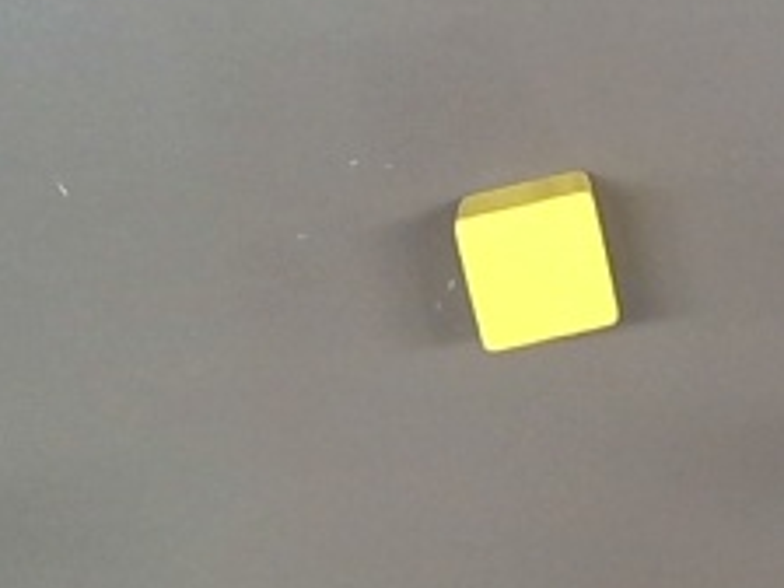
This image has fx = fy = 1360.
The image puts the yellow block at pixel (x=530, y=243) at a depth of forty-seven centimetres.
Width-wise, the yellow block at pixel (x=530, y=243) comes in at five centimetres.
